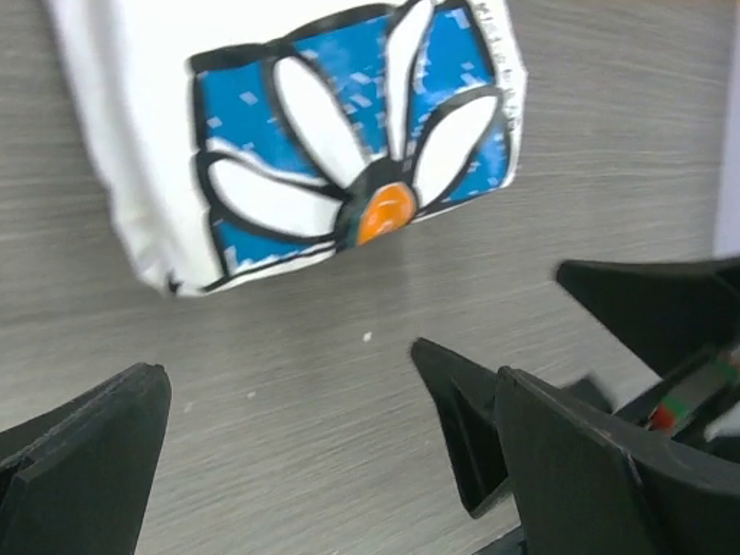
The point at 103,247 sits 23.6 centimetres from the camera.
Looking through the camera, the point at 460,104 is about 32.2 centimetres away.
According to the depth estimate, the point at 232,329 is 27.9 centimetres from the camera.
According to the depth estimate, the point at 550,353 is 46.7 centimetres from the camera.
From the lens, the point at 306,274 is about 30.5 centimetres away.
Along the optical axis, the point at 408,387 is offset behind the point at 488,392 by 15.7 centimetres.
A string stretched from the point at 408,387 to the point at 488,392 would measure 16.1 centimetres.
